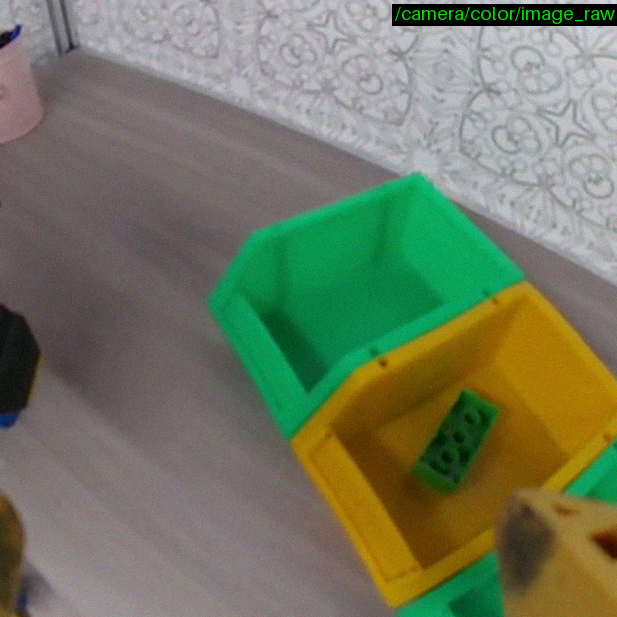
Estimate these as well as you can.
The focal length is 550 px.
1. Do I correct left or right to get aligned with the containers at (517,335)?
From what I can see, right.
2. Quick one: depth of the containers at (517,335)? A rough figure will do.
It's roughly 13 inches from the lens.
